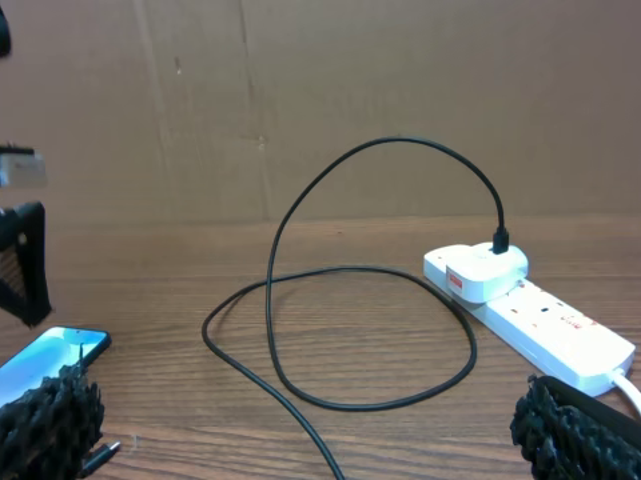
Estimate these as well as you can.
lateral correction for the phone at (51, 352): left
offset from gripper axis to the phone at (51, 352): 25.2 centimetres left and 19.3 centimetres down
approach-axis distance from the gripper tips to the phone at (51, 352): 24.7 centimetres
